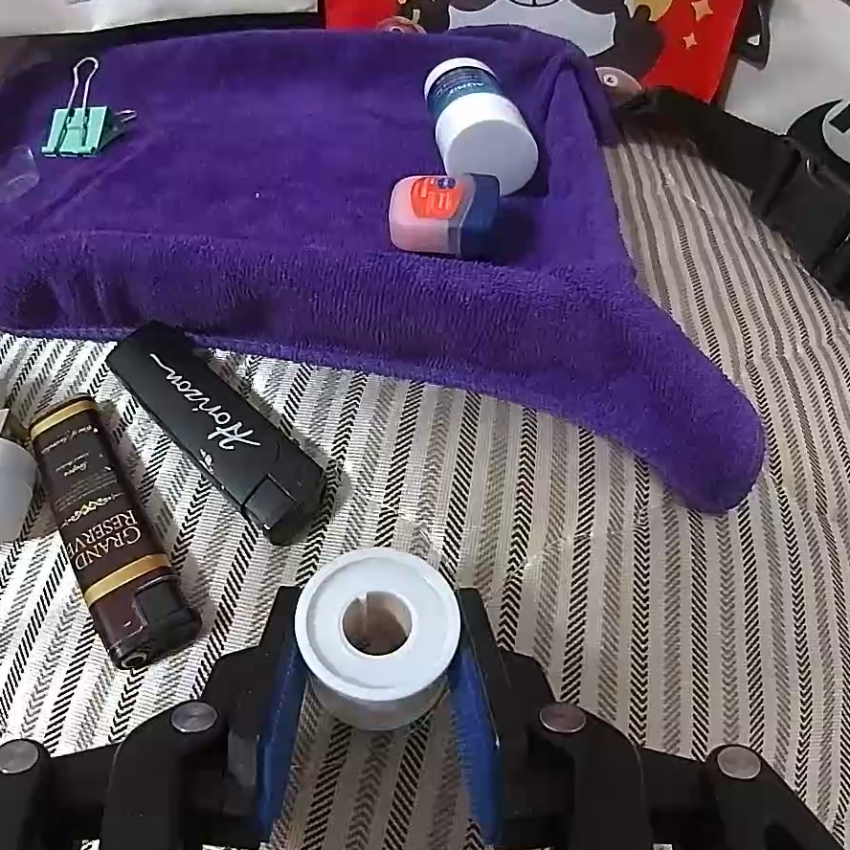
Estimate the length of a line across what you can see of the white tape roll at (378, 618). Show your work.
True span ~ 2.7 cm
Opposite edges: (303, 660), (459, 616)
Span in pixels = sqrt((459 - 303)**2 + (660 - 616)**2) = 162 px
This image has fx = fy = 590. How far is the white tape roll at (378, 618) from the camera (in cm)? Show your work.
Depth = focal length * true span / span in pixels = 590 * 2.7 / 162 = 9.8 cm
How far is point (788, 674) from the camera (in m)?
0.113
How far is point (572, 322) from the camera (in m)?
0.131
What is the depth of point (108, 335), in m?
0.170
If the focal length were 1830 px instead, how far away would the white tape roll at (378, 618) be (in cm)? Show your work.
Depth = focal length * true span / span in pixels = 1830 * 2.7 / 162 = 30.5 cm
